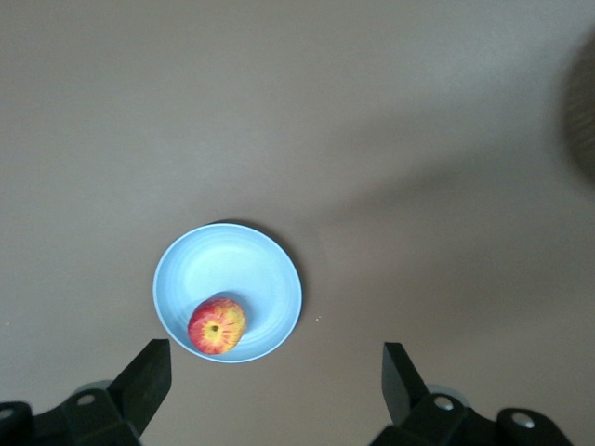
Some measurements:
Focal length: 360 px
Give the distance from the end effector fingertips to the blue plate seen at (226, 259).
From the end effector fingertips to the blue plate it is 0.342 meters.
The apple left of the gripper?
Yep.
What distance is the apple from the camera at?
The apple has a depth from the camera of 0.451 meters.
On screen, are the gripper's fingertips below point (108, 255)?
Yep.
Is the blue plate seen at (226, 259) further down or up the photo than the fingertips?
In the photo, the blue plate seen at (226, 259) appears further up.
